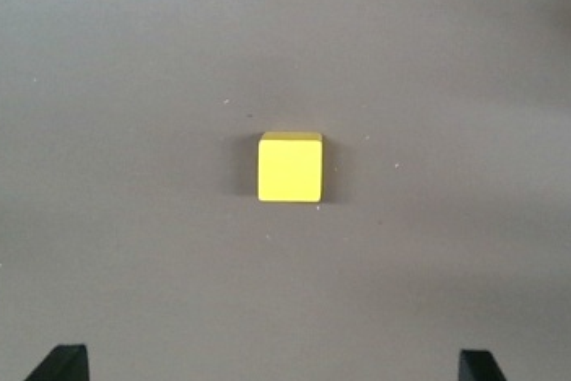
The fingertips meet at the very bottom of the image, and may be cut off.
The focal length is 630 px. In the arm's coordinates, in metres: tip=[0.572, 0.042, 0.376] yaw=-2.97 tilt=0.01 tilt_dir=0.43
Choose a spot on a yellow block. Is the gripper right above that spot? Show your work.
Yellow block: pixel (290, 153)
Going straight down, the gripper lands at: (307, 159)
Gap right in the image ≈ -0.014 m
Gap up in the image ≈ 0.006 m
Image right, in the arm's axes = (cos(yaw), sin(yaw)) = (cos(-2.97), sin(-2.97)) = (-0.985, -0.171)
Image up, in the arm's axes = (-sin(yaw), cos(yaw)) = (0.171, -0.985)
Move = gap right × image right + gap up × image up = -0.014 × (-0.985, -0.171) + 0.006 × (0.171, -0.985) = (0.015, -0.004) m
Target = tip + move = (0.572, 0.042) + (0.015, -0.004) = (0.587, 0.038) m
Distance to move = √(0.015² + (-0.004)²) = 0.016 m
Lined up (within 0.02 m)? 0.016 < 0.02, so yes
